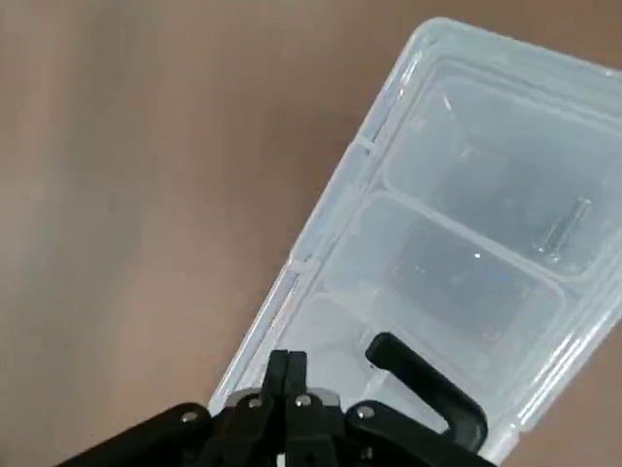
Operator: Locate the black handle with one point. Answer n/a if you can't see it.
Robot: (429, 383)
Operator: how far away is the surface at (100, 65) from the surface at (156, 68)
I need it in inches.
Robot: 4.1 inches
